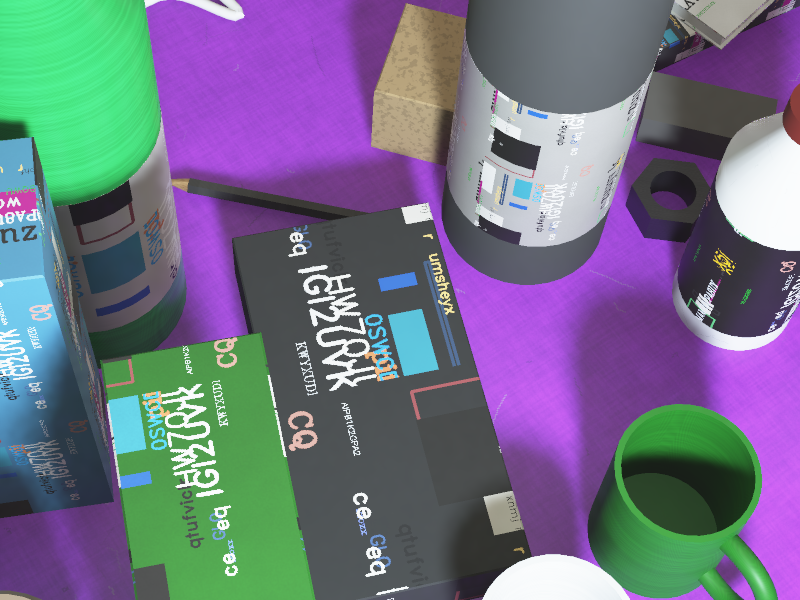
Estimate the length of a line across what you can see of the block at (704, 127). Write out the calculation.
Physical span ≈ 3.9 cm
Endpoints: (698, 155), (714, 85)
Apparent span = √((714 − 698)² + (155 − 85)²) = 72 px
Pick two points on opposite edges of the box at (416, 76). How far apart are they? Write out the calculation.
Physical span ≈ 7.9 cm
Endpoints: (406, 155), (426, 8)
Apparent span = √((426 − 406)² + (155 − 8)²) = 148 px
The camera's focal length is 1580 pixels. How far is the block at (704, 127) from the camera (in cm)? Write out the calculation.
Depth = focal length × physical span ÷ apparent span = 1580 × 3.9 ÷ 72 = 85.6 cm
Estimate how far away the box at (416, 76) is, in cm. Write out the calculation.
Depth = focal length × physical span ÷ apparent span = 1580 × 7.9 ÷ 148 = 84.3 cm
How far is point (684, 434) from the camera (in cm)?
73.4
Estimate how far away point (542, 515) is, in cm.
76.8
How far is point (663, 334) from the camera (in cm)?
81.9
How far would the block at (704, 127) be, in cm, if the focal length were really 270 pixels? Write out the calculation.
Depth = focal length × physical span ÷ apparent span = 270 × 3.9 ÷ 72 = 14.6 cm
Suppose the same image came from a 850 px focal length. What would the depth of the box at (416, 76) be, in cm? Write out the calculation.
Depth = focal length × physical span ÷ apparent span = 850 × 7.9 ÷ 148 = 45.4 cm
